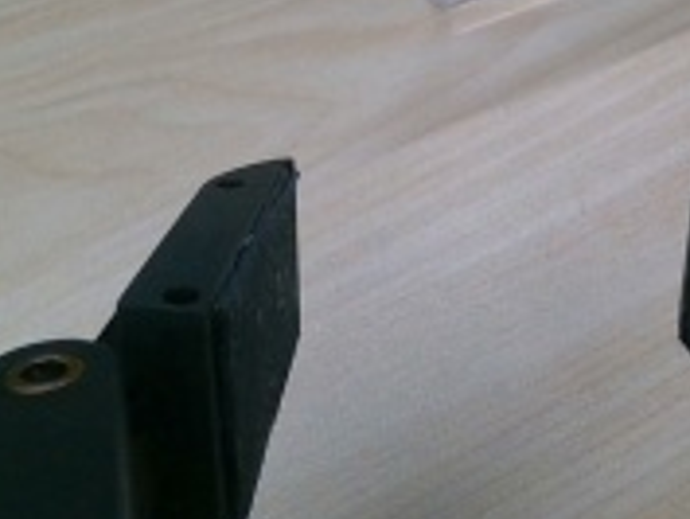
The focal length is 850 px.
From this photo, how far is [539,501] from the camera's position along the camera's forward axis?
0.135m

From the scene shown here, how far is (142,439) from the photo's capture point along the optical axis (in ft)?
0.252

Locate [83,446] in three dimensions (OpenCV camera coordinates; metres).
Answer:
(-0.019, 0.014, 0.065)

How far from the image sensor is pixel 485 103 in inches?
7.02

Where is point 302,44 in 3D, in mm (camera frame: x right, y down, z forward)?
(-9, -48, 188)

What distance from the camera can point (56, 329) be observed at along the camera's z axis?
0.154 m

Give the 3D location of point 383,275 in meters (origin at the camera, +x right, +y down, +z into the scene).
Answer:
(0.008, 0.003, 0.158)

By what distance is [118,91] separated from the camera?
183 mm

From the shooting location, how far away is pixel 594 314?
0.500 feet

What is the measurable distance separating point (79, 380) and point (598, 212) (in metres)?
0.118

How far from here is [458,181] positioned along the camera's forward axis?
16.8 centimetres

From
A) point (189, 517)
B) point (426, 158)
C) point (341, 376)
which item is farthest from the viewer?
point (426, 158)

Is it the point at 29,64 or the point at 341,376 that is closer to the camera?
the point at 341,376

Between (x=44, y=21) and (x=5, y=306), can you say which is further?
(x=44, y=21)

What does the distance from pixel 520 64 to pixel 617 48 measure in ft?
0.077

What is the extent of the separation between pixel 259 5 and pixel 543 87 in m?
0.067

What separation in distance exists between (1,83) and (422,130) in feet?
0.291

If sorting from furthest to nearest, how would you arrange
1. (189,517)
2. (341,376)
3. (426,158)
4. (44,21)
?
(44,21) > (426,158) > (341,376) > (189,517)

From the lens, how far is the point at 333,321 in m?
0.153

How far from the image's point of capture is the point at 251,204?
9.2 centimetres

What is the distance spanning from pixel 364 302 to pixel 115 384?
0.087 metres

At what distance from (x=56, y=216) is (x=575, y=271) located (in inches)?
3.88

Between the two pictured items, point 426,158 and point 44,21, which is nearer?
point 426,158
